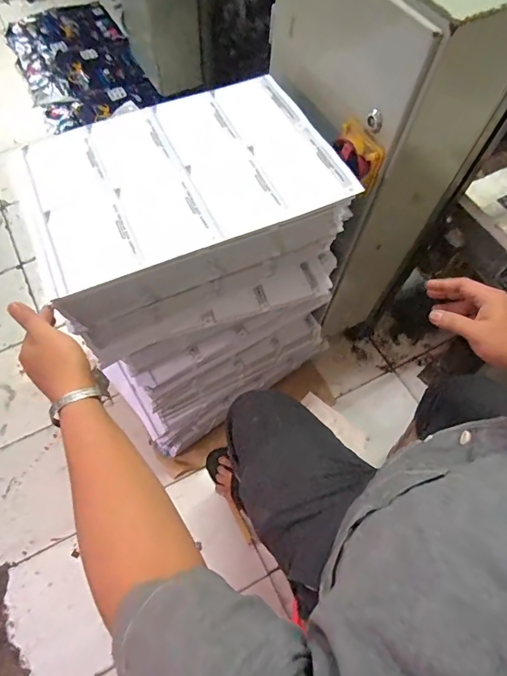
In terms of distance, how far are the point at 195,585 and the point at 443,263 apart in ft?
2.811

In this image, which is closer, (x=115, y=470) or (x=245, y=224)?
(x=115, y=470)

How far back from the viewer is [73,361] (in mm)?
419

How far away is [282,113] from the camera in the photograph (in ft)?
2.169

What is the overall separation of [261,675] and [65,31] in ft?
7.458

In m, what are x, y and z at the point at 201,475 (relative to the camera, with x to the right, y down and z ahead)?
(-0.140, 0.361, 1.048)

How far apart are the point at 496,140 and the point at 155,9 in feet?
3.532

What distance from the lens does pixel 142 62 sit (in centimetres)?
144.3

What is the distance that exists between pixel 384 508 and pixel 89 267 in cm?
44.3

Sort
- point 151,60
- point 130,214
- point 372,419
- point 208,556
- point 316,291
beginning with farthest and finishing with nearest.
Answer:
1. point 151,60
2. point 372,419
3. point 208,556
4. point 316,291
5. point 130,214

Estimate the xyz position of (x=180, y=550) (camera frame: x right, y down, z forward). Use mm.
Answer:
(-65, 188, 352)

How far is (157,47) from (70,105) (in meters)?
0.458

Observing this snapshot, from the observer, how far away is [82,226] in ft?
1.793

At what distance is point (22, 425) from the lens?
1041mm

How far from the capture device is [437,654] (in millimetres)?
150

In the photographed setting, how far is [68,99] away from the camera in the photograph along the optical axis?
155.7 centimetres

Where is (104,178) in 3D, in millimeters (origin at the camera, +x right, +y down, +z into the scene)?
(-220, -232, 582)

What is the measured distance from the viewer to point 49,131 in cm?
148.1

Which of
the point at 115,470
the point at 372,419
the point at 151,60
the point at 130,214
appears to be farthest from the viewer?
the point at 151,60

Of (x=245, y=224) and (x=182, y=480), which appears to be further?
(x=182, y=480)

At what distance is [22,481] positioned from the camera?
3.228 ft

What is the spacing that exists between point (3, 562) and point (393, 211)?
1.237 metres

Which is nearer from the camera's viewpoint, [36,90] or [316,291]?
[316,291]
